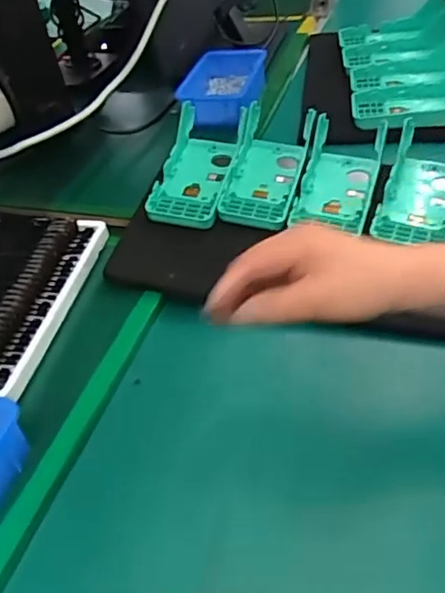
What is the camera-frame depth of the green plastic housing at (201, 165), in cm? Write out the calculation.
Edges: (243, 110), (201, 229)
Actual size across the view ≈ 14.4 cm
Apparent size = √((243 - 201)² + (229 - 110)²) = 126 px
Focal length ≈ 570 px
Distance = focal length · actual size / apparent size = 570 · 14.4 / 126 = 65.1 cm
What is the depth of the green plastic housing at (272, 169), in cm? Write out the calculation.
Edges: (311, 111), (273, 231)
Actual size across the view ≈ 14.0 cm
Apparent size = √((311 - 273)² + (231 - 111)²) = 126 px
Distance = focal length · actual size / apparent size = 570 · 14.0 / 126 = 63.3 cm
